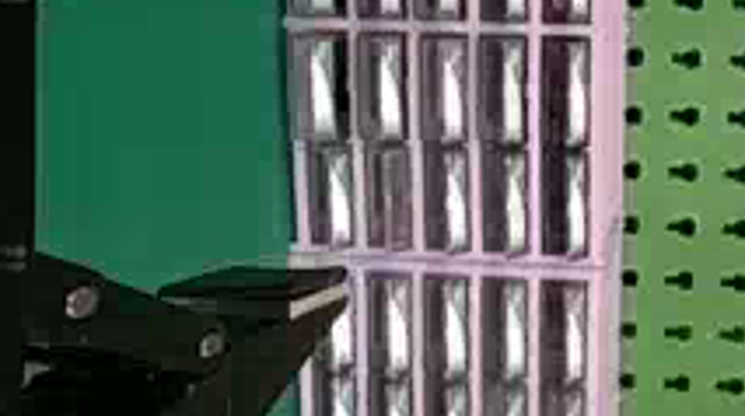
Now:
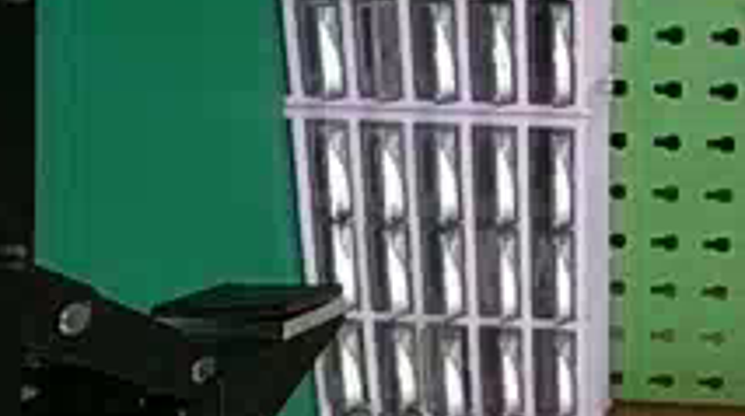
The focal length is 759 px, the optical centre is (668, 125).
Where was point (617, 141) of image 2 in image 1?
[629, 280]
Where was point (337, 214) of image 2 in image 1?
[339, 367]
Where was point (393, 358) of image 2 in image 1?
out of view
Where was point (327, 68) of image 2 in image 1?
[335, 216]
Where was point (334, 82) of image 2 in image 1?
[342, 230]
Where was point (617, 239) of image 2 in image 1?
[627, 380]
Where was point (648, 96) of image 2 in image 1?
[661, 233]
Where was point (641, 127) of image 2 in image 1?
[652, 264]
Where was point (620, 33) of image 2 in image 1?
[633, 169]
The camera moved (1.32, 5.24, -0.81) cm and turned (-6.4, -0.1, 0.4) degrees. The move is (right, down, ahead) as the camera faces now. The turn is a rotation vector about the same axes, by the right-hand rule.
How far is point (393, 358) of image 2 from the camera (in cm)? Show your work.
In image 1: out of view, so can't triangulate
Estimated depth ≈ 64.8 cm
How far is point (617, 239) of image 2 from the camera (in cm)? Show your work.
In image 1: (627, 380)
Lens distortion: small
Corrected for the turn = (627, 380) rotated by (6.4, 0.1, -0.4) degrees = (631, 289)
Parallax in y = 289 − 239 = 50 px
Pixels from centre = 289 − 125 = 164 px
Depth = (focal length × move down − pixels from centre × move ahead) ÷ parallax = (759 × 5.24 − 164 × (-0.81)) ÷ 50 = (3977.16 − (-132.84)) ÷ 50 = 4110 ÷ 50 = 82.2 cm
